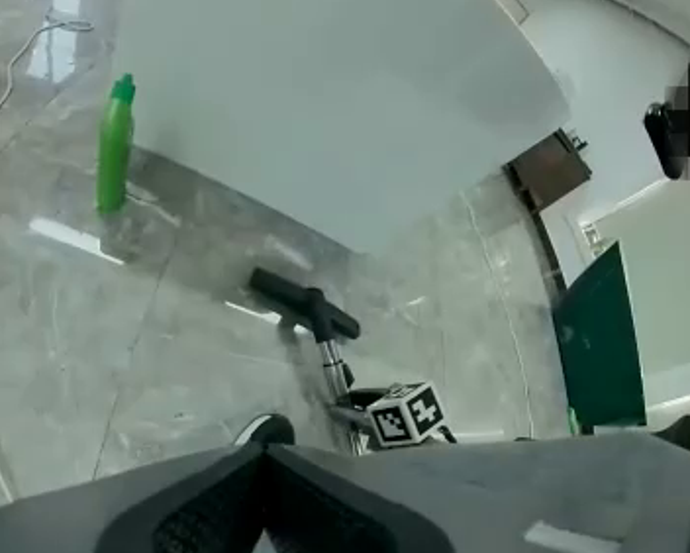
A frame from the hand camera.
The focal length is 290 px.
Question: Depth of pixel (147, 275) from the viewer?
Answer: 41.9 centimetres

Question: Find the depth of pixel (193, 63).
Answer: 38.2 centimetres

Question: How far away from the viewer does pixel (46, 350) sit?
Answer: 26.9 centimetres

